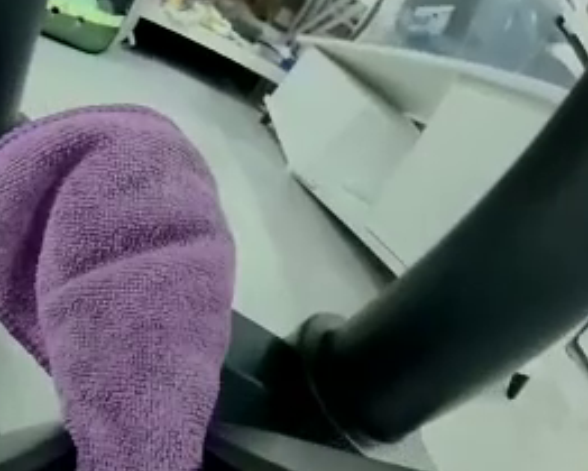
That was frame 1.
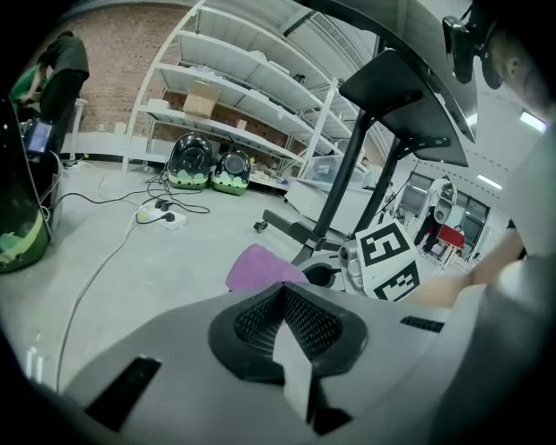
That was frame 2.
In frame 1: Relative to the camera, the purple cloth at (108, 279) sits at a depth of 2.9 inches.
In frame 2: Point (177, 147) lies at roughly 26.5 inches from the camera.
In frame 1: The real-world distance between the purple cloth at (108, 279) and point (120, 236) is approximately 0.5 inches.
